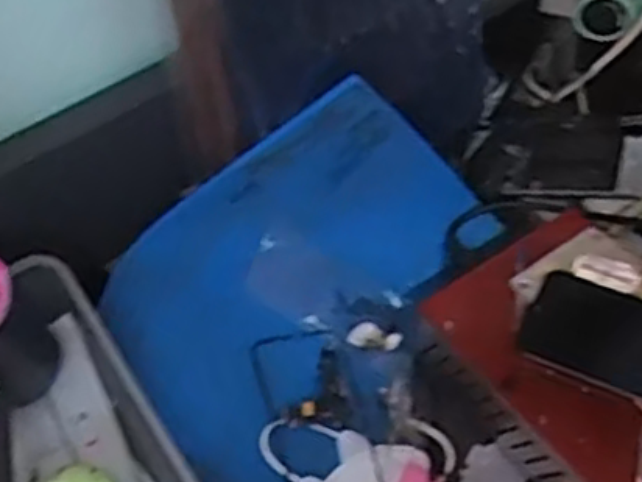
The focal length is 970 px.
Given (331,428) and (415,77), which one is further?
(415,77)

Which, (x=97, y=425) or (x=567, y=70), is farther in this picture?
(x=567, y=70)

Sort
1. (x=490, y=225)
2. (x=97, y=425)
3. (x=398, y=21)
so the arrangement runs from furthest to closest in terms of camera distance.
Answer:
1. (x=490, y=225)
2. (x=398, y=21)
3. (x=97, y=425)

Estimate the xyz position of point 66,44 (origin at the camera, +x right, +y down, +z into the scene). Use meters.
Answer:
(-0.191, -0.147, 0.724)

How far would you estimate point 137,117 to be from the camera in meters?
0.736

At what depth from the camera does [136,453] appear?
67.4 centimetres

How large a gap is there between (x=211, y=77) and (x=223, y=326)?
18.8 cm

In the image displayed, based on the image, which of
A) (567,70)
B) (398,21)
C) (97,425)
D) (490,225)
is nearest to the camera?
(97,425)

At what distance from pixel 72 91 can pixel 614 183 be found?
0.464m

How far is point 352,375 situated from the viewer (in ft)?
2.493

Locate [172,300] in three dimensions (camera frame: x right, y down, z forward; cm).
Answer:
(-11.3, 4.5, 72.7)

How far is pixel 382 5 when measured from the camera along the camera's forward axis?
0.747 meters

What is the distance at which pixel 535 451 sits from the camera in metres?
0.707

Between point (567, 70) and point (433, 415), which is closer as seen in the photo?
point (433, 415)

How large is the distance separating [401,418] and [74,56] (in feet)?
1.220

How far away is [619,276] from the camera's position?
0.674 metres

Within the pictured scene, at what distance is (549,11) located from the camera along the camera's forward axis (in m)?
0.866

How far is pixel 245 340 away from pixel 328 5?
25.8cm

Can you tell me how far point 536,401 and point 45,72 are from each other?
437mm

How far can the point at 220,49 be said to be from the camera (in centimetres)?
67.3

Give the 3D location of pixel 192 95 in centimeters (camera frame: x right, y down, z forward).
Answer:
(-9.5, -10.6, 71.5)

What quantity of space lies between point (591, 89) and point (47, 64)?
1.676 feet

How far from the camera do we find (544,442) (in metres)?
0.688
